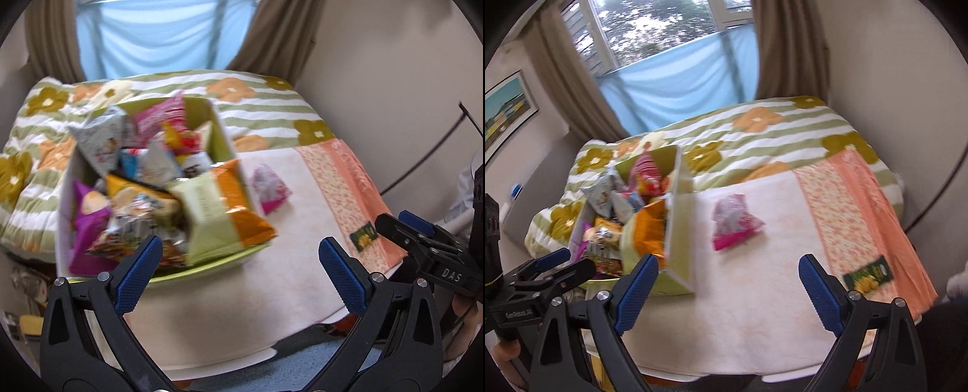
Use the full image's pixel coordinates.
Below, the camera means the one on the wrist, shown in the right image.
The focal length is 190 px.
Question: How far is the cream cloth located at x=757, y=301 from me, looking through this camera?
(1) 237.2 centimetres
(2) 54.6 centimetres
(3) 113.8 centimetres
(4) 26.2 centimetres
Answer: 4

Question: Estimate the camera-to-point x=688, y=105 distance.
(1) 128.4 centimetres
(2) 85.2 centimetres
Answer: 1

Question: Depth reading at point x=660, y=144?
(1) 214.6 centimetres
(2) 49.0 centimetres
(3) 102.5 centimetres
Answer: 3

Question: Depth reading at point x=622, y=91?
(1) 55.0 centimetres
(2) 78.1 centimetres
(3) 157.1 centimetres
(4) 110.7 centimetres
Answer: 4

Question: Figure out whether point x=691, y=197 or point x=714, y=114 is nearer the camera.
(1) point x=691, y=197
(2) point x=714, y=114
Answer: 1

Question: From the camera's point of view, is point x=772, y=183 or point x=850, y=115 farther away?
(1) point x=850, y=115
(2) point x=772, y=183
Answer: 1

